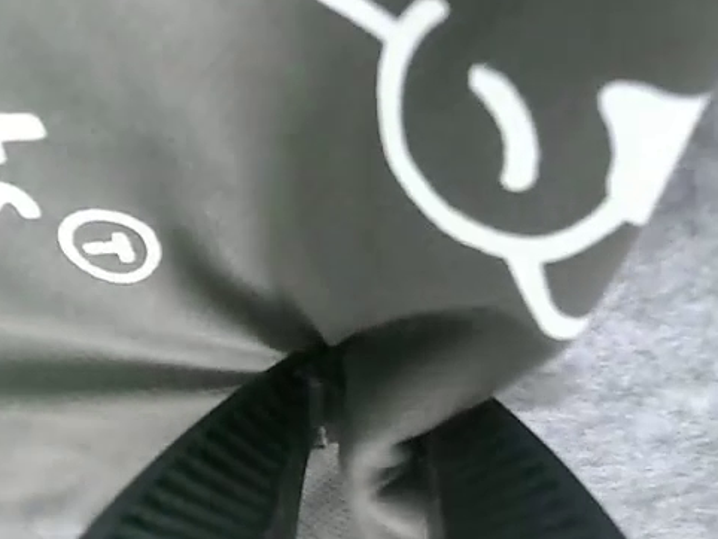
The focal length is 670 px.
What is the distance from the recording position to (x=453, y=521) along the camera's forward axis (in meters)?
0.089

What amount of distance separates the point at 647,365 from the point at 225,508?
0.081 m

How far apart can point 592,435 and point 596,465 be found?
0.014 metres

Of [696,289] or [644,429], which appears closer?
[696,289]

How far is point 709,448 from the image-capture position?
0.149 m

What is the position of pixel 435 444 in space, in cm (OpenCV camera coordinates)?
(1.2, 2.7, 10.5)

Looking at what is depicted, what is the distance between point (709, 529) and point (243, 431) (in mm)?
144

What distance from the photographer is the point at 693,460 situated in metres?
0.153

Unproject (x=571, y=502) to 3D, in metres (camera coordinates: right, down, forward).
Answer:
(0.029, 0.032, 0.090)

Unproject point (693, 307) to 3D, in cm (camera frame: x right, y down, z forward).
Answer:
(5.7, 0.7, 11.1)

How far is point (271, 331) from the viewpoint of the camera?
0.433ft

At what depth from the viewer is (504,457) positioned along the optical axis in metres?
0.100

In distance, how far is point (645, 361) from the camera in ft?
0.406

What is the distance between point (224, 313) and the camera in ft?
0.426

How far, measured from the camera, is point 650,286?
0.105m

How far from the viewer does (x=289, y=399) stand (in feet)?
0.374

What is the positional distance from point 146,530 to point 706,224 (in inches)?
3.42

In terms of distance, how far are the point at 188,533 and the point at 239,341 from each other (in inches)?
2.03

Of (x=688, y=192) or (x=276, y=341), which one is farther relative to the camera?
(x=276, y=341)

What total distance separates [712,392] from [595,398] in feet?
0.078
